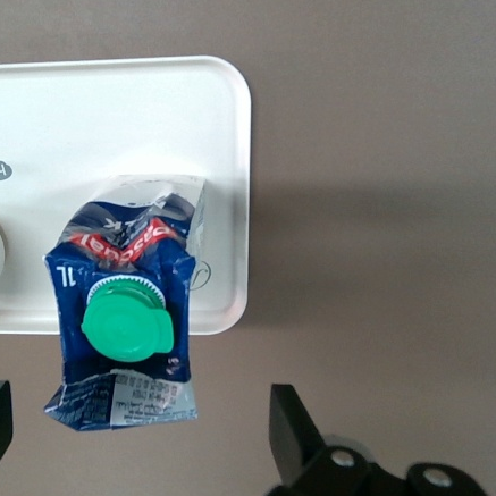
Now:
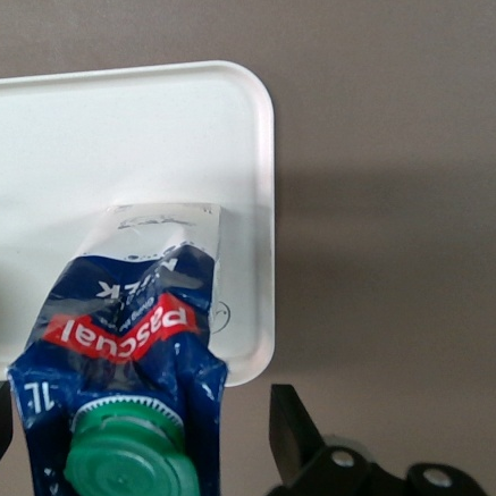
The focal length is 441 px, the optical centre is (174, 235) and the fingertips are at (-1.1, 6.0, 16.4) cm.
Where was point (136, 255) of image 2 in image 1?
[134, 203]
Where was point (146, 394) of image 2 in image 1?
[140, 275]
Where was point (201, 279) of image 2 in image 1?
[183, 215]
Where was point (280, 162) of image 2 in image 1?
[257, 145]
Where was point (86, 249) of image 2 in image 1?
[95, 197]
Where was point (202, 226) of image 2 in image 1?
[188, 187]
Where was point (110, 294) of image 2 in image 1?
[114, 226]
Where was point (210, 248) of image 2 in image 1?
[192, 199]
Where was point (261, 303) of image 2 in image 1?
[237, 263]
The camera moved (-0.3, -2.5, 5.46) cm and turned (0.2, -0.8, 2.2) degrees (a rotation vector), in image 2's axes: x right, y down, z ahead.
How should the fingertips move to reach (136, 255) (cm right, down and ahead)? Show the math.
Same point in image 1: (134, 203)
Lens distortion: small
With the camera's turn undone = (134, 203) rotated by (-0.2, 0.8, -2.2) degrees = (139, 206)
Parallax in y = 206 - 255 = -49 px
Pixels from centre = 206 - 235 = -29 px
Depth = (focal length * move down - pixels from centre * move ahead) / parallax = (441 * (-2.5) - (-29) * 5.46) / (-49) = (-1102.5 - (-158.34)) / (-49) = -944.16 / (-49) = 19.3 cm
Right of the camera = (x - centre x) * depth / focal length = (136 - 174) * 19.3 / 441 = -1.7 cm
Down from the camera = (y - centre y) * depth / focal length = (255 - 235) * 19.3 / 441 = 0.9 cm
Offset = (right, down, depth) - fingertips = (-1.7, 0.9, 19.3) - (-1.1, 6.0, 16.4) = (-0.6, -5.1, 2.9) cm
Is that point where the fingertips would close? no
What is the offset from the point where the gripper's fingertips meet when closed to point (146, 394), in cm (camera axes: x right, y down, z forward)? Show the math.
Same point in image 1: (140, 275)
Lens distortion: small
With the camera's turn undone = (140, 275) rotated by (-0.2, 0.8, -2.2) degrees = (148, 278)
Parallax in y = 278 - 394 = -116 px
Pixels from centre = 278 - 235 = 43 px
Depth = (focal length * move down - pixels from centre * move ahead) / parallax = (441 * (-2.5) - 43 * 5.46) / (-116) = (-1102.5 - 234.78) / (-116) = -1337.28 / (-116) = 11.5 cm
Right of the camera = (x - centre x) * depth / focal length = (146 - 174) * 11.5 / 441 = -0.7 cm
Down from the camera = (y - centre y) * depth / focal length = (394 - 235) * 11.5 / 441 = 4.1 cm
Offset = (right, down, depth) - fingertips = (-0.7, 4.1, 11.5) - (-1.1, 6.0, 16.4) = (0.4, -1.9, -4.9) cm
Is that point where the fingertips would close? no
